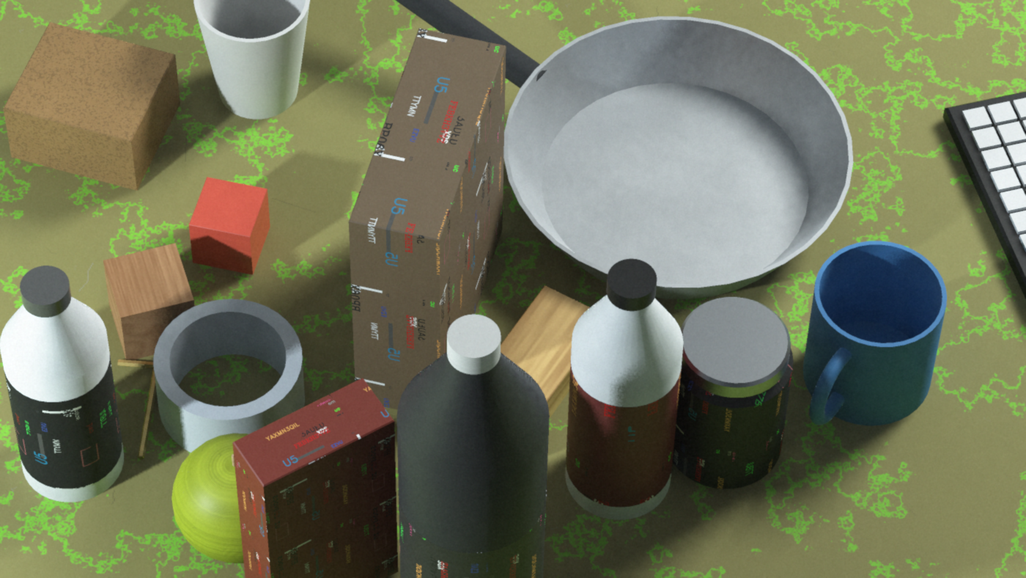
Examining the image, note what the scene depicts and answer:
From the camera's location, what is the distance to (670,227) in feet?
7.521

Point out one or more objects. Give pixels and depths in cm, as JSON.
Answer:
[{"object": "box", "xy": [92, 105], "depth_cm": 228.4}, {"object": "cup", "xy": [254, 52], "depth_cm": 227.7}]

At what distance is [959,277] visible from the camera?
2275mm

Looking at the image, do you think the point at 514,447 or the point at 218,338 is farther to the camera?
the point at 218,338

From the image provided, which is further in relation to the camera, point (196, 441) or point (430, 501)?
point (196, 441)

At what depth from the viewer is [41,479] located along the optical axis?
2.142 meters

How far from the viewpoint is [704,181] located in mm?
2317

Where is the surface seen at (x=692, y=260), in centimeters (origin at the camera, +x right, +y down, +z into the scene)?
(12.3, -1.9, 227.6)

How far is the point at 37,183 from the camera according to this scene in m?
2.312

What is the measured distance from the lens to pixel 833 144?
230.2cm

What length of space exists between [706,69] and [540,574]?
1.589 ft

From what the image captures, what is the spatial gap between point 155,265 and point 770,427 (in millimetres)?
423

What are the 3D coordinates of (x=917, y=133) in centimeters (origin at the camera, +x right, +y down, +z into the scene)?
(28.6, -11.0, 235.1)

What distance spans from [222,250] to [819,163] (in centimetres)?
41.8

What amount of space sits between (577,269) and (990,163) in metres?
0.300

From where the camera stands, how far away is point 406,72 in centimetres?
212.3

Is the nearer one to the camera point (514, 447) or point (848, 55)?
point (514, 447)

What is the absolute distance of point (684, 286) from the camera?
2211 millimetres
